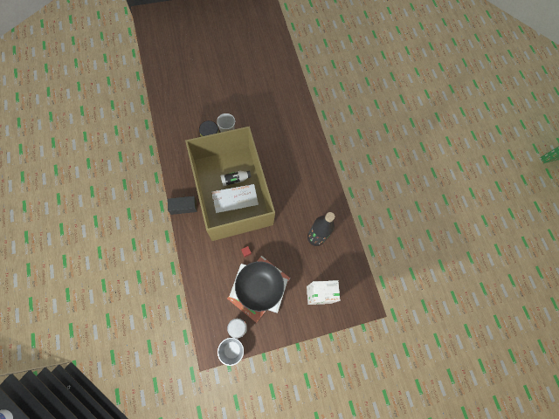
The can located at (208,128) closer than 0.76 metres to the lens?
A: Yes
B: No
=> B
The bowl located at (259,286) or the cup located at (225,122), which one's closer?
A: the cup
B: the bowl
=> B
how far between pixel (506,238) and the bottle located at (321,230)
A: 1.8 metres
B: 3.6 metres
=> A
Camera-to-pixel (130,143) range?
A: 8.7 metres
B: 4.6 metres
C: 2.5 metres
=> C
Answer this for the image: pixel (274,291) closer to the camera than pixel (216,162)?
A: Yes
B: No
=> A
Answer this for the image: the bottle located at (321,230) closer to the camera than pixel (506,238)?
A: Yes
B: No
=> A
